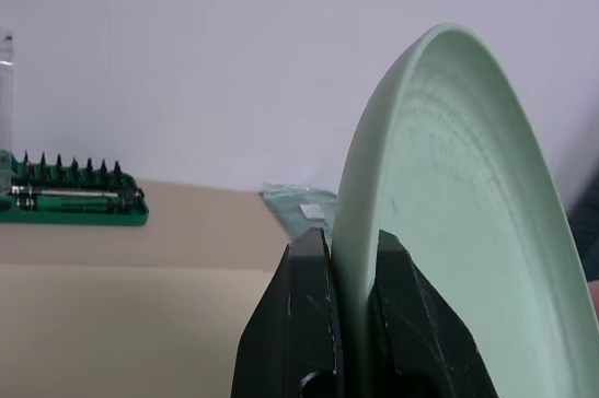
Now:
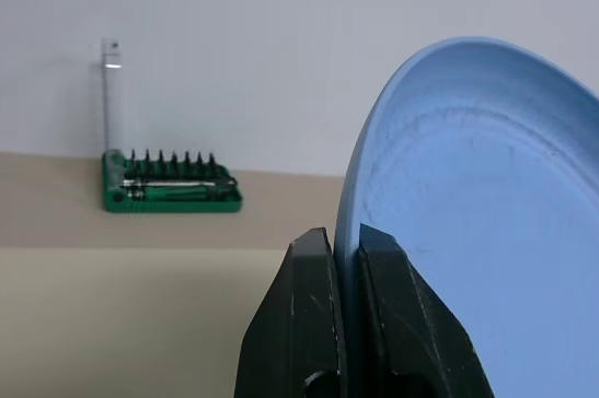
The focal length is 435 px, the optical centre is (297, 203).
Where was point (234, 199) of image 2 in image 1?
[139, 212]
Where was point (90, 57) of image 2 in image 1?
out of view
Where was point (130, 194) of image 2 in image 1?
[19, 202]
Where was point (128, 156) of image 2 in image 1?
[20, 160]
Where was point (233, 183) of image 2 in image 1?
[140, 194]
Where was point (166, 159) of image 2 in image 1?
[65, 165]
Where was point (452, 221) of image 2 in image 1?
hidden
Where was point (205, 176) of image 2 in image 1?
[108, 186]
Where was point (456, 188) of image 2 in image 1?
hidden
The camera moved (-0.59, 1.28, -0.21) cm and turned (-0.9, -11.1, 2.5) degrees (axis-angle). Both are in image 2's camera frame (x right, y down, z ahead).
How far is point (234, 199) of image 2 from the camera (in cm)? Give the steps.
Match in image 1: (139, 212)
Lens distortion: small
Corrected for the turn = (139, 212) rotated by (0.9, 11.1, -2.5) degrees = (230, 210)
Parallax in y = 210 - 199 = 11 px
Pixels from centre = 210 - 203 = 7 px
Depth = (focal length * move down - pixels from centre * move ahead) / parallax = (435 * 1.28 - 7 * (-0.21)) / 11 = (556.8 - (-1.47)) / 11 = 558.27 / 11 = 50.8 cm
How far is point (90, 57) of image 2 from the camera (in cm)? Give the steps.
Match in image 1: out of view, so can't triangulate
Depth by eye: about 47.6 cm
